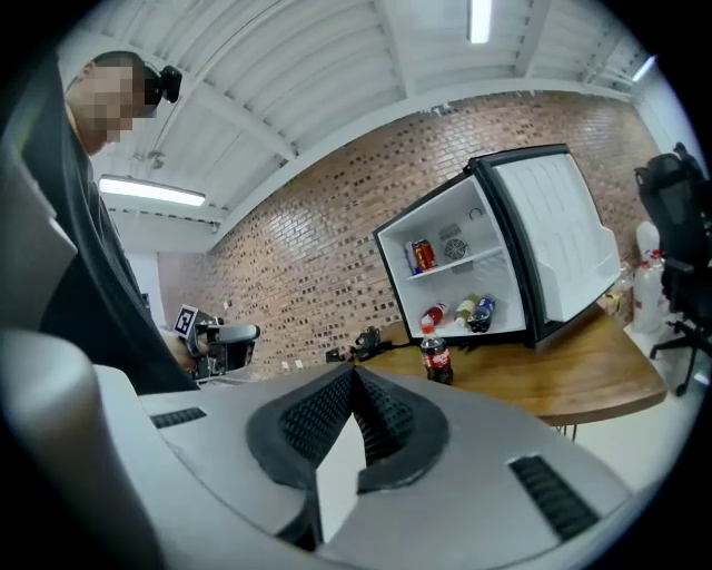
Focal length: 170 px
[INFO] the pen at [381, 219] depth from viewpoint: not visible
[INFO] nearer of the spot at pixel [434, 159] and the bottle at [435, 354]: the bottle at [435, 354]
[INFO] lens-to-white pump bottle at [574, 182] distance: not in the image
[INFO] farther-by the spot at pixel [285, 156] vs the spot at pixel [486, 389]: 1.396 m
